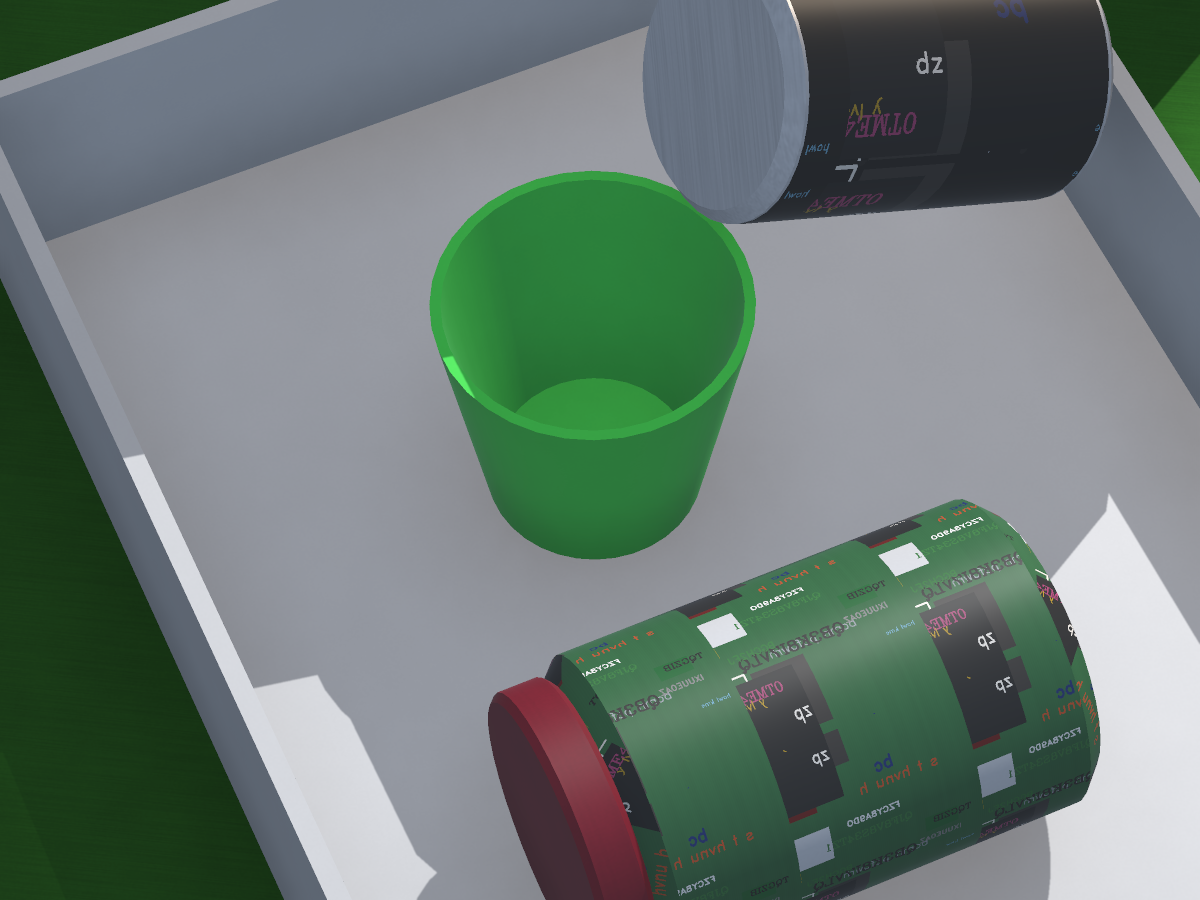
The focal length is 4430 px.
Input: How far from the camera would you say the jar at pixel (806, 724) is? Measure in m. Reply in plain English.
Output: Roughly 1.108 meters.
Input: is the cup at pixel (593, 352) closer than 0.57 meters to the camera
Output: no
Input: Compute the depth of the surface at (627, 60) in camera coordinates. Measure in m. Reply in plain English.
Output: Around 1.325 meters.
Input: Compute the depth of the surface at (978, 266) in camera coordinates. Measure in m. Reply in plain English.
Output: 1.284 meters.
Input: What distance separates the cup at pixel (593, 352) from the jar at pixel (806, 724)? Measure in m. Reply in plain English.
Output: It comes to 0.180 meters.
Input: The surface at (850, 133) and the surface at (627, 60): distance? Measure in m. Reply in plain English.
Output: ~0.181 meters
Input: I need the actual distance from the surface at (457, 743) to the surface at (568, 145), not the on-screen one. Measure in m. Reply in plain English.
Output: Somewhere around 0.203 meters.
